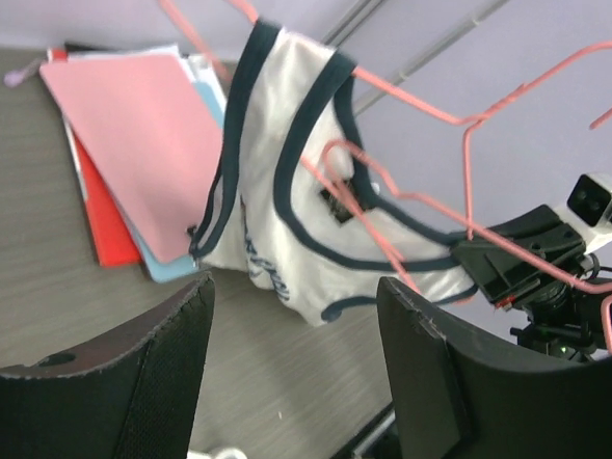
depth reading for the surface at (2, 194) (inches): 18.7
which farther the surface at (573, 90) vs the surface at (431, 389): surface at (573, 90)
sensor-to-surface at (528, 104) distance (inches): 26.7
depth of the surface at (50, 43) (inches): 22.6
distance from the surface at (528, 104) to the surface at (573, 90) (inches): 2.6
the surface at (211, 133) depth (inches): 26.4
depth reading for the surface at (579, 73) (inches): 24.4
